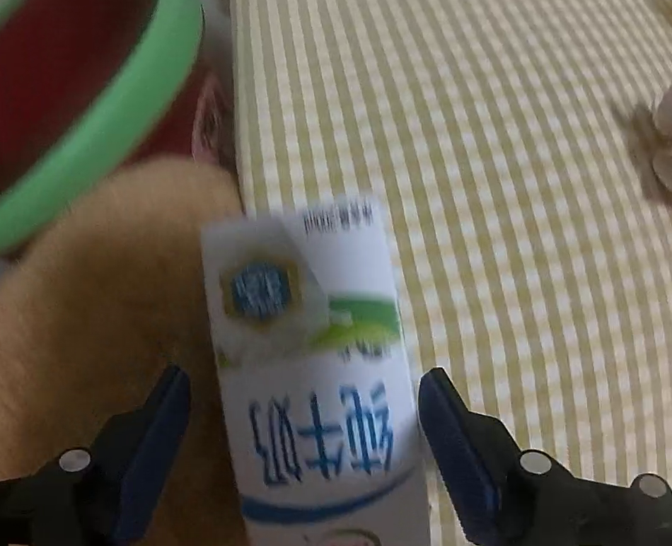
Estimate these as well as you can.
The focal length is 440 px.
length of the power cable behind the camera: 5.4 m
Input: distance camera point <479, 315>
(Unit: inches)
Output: 4 in.
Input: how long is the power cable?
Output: the power cable is 5.4 m long.
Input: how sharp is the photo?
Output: a bit soft and blurry
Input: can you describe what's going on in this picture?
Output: a dark gripper is positioned around a white carton with blue writing that looks upside down. the carton is next to a fuzzy brown object, with a checked cloth on the right. part of something with a green rim and dark red inside shows in the top left.
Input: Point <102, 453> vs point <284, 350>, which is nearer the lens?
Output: Point <102, 453>.
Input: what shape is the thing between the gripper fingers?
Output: it's a rectangular box shape.
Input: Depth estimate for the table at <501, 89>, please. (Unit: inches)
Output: 5 in.
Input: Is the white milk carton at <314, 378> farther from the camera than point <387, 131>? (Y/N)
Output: N.
